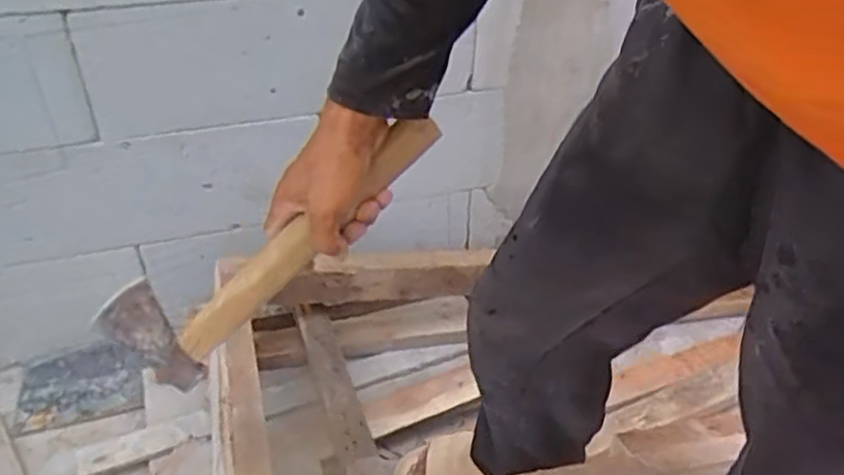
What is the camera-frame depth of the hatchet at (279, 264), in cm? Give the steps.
Edge pixels: (424, 119), (160, 384)
Real size across the view ~ 31.4 cm
Apparent size = sqrt((424 - 160)**2 + (384 - 119)**2) = 374 px
Focal length ~ 720 px
Depth = focal length * real size / apparent size = 720 * 31.4 / 374 = 60.4 cm
